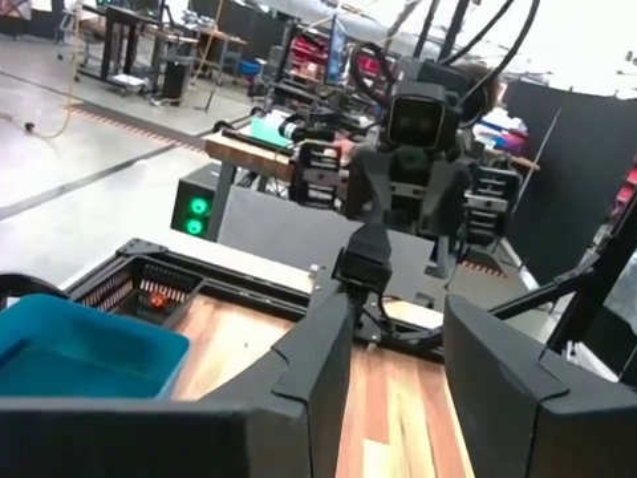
- I want to know how far the spot at pixel (142, 223) is from the camera. Round it. Reply in plain English.
- 2.7 metres, roughly.
- depth check: the spot at pixel (84, 279) vs the spot at pixel (94, 183), which is farther
Reply in plain English.
- The spot at pixel (94, 183) is further.
- Which would the camera see as farther away: the spot at pixel (39, 275) or the spot at pixel (194, 77)? Reply in plain English.
- The spot at pixel (194, 77) sits farther back.
- In this picture, how far from the camera is the spot at pixel (547, 181)? Round it. Reply in plain English.
- 3.8 metres or so.
- Could you estimate how far the spot at pixel (7, 298) is from the camera? Round it. Reply in plain English.
- Roughly 0.6 metres from the viewpoint.
- Estimate, in the real 3D scene, the distance from the spot at pixel (39, 275) to the spot at pixel (84, 279). Round it. Reply in plain English.
- ~1.7 metres
